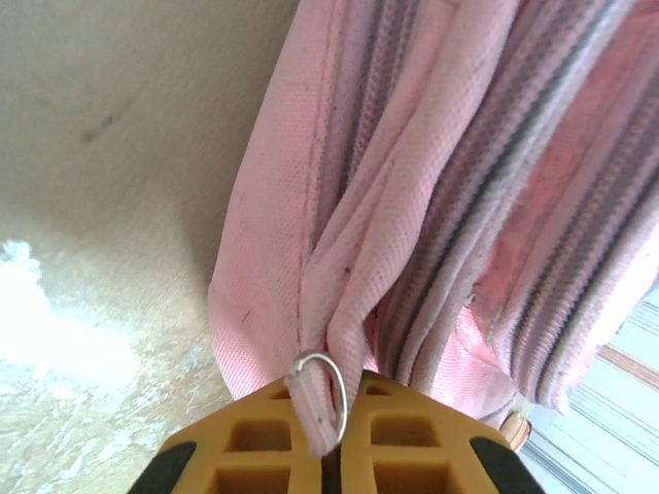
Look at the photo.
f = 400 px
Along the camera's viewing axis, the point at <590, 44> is 74 mm out.
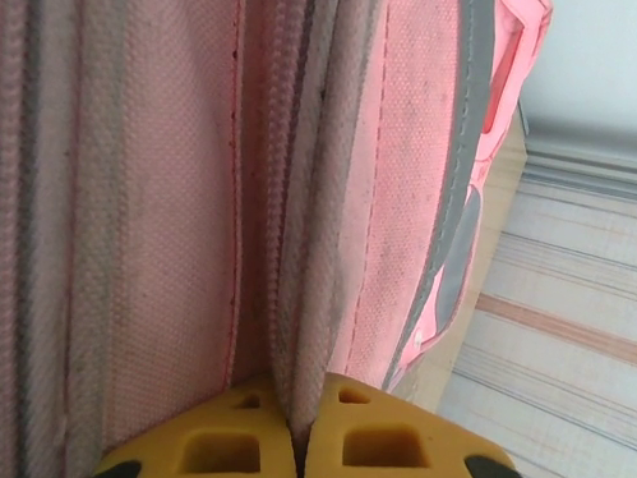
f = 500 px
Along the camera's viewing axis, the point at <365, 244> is 89 mm out.
